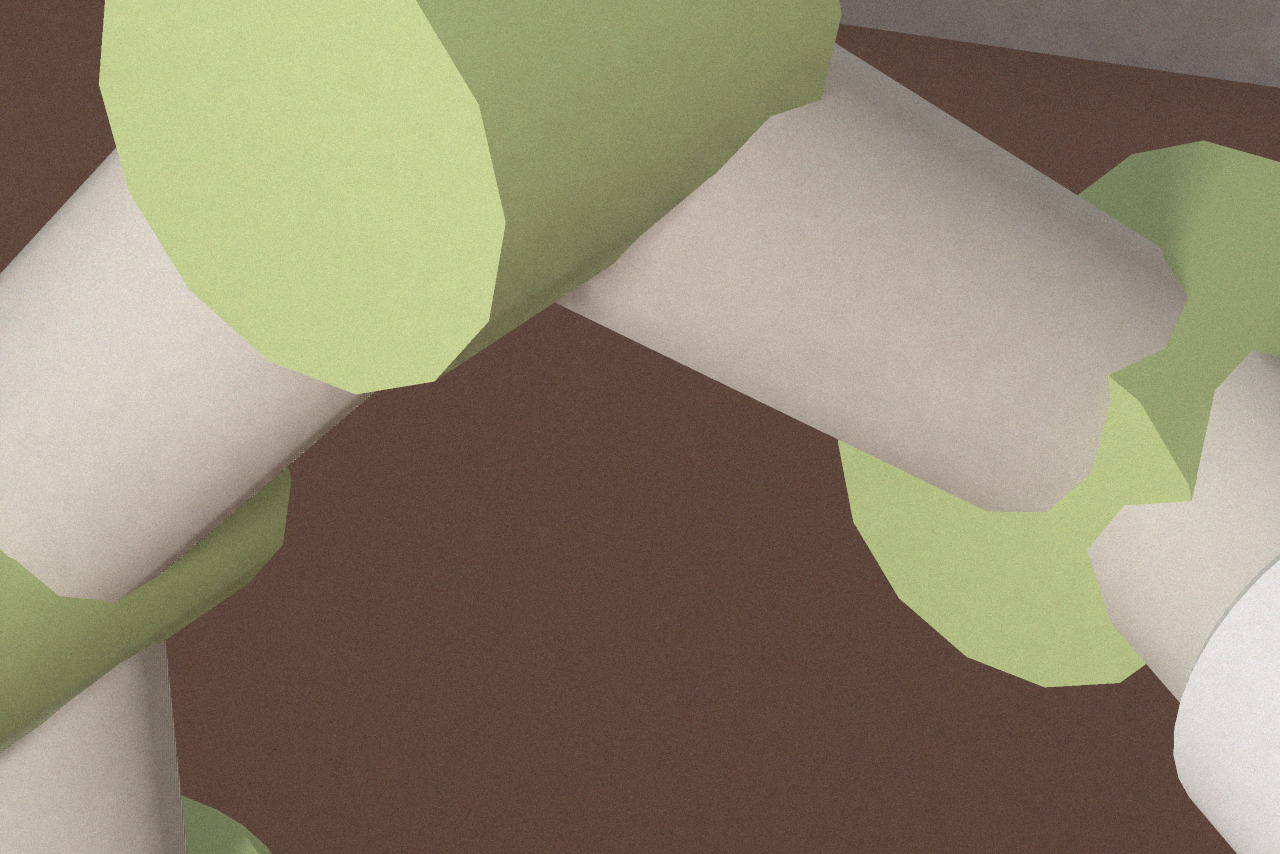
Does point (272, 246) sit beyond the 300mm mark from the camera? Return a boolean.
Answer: True
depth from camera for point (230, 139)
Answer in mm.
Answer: 457
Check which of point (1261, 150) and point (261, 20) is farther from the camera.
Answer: point (1261, 150)
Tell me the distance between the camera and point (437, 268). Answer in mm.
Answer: 443
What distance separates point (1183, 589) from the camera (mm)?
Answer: 551
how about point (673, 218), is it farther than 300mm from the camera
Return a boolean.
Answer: True
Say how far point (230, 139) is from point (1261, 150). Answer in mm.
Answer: 2391
